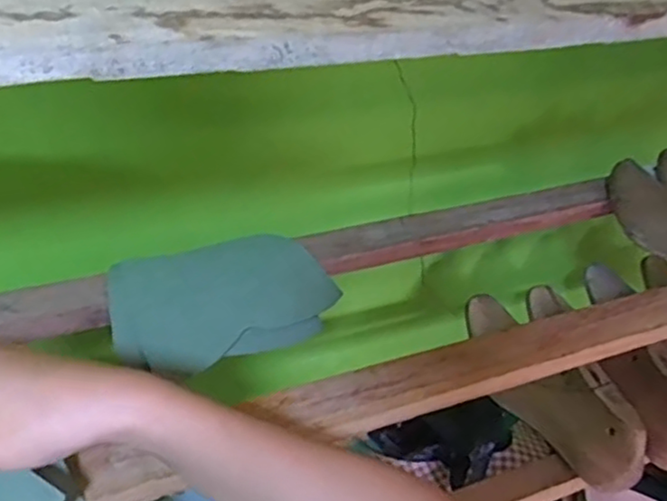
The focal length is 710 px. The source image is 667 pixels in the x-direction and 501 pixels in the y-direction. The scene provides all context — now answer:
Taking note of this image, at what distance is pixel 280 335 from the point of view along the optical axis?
545 millimetres

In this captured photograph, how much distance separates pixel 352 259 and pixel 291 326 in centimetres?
8.4

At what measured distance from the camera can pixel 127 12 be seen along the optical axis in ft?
0.972

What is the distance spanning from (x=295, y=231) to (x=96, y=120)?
0.850ft

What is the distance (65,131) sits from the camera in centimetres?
62.4

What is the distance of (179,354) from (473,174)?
18.37 inches

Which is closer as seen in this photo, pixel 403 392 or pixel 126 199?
pixel 403 392

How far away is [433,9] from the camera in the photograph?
35.1 centimetres

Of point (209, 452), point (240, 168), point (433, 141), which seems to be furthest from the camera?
point (433, 141)

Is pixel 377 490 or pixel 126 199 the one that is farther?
pixel 126 199

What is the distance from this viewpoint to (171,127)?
66.1 centimetres

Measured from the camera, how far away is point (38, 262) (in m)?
0.698

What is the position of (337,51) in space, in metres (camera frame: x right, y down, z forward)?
(0.002, -0.089, 0.317)

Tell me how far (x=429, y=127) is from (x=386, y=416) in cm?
79.9

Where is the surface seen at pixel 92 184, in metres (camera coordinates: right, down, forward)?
(-0.230, -0.063, 0.673)

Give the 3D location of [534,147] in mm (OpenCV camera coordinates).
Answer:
(342, -174, 1197)

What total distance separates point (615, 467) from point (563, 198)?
25.9cm

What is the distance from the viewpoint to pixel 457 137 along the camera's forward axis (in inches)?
47.68

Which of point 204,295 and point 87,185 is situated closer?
point 204,295

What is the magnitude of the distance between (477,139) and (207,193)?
621 mm

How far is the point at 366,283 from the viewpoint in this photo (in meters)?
0.950

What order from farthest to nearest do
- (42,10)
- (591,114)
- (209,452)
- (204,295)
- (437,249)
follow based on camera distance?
1. (591,114)
2. (437,249)
3. (204,295)
4. (209,452)
5. (42,10)

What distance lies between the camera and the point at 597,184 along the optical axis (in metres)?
0.723
